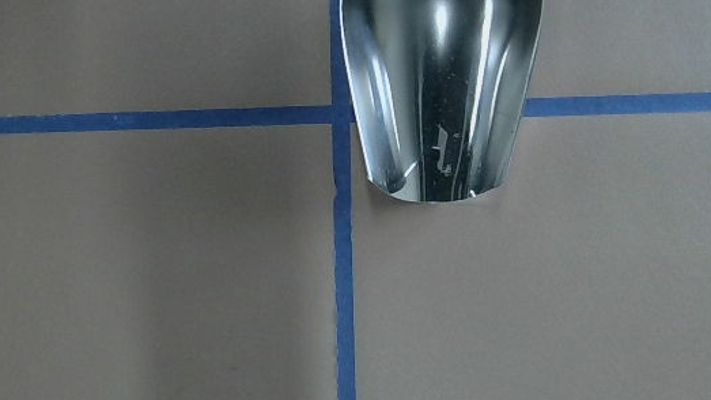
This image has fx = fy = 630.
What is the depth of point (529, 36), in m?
0.302
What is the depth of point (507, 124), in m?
0.311
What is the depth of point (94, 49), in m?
0.354
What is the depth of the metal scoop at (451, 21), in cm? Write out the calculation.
Real span ≈ 9.6 cm
Edges: (340, 21), (540, 21)
Apparent span = 540 - 340 = 200 px
Distance from the camera = focal length × real span / apparent span = 630 × 9.6 / 200 = 30.2 cm
